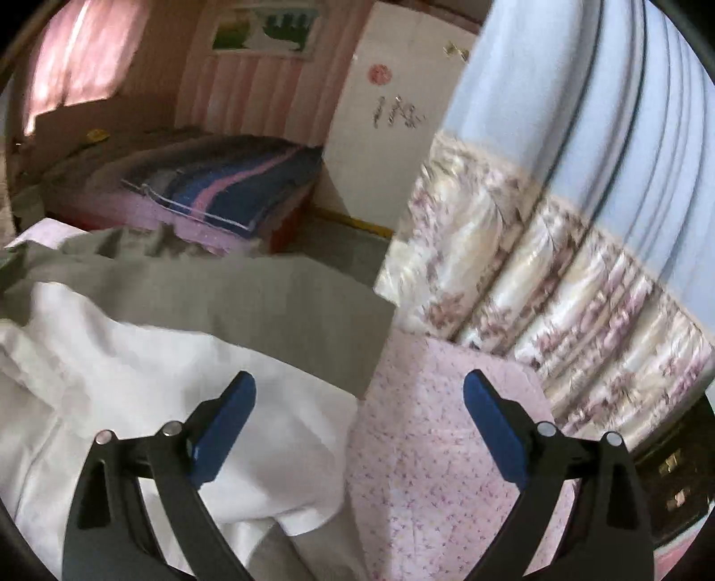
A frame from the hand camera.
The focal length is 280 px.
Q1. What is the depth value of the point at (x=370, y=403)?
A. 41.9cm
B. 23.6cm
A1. B

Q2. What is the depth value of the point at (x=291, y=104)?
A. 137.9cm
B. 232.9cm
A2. B

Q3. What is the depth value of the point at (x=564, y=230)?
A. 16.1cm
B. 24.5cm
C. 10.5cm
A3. B

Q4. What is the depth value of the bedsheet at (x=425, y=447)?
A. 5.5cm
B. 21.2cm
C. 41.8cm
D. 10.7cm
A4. B

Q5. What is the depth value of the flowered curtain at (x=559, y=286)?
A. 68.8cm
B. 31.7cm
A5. B

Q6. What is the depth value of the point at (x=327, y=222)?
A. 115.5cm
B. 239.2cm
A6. B

